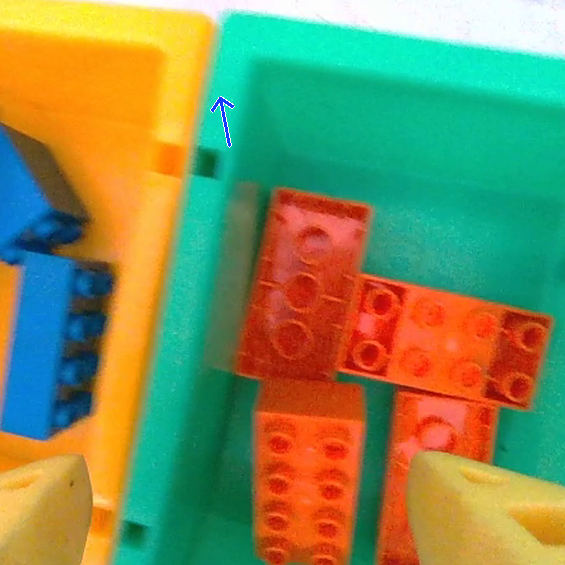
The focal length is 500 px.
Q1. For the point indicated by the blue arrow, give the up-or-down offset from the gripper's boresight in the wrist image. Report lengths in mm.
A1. up 62

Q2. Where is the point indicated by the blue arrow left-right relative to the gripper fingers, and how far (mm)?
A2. left 6

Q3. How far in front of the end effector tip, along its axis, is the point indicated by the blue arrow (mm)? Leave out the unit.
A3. 52

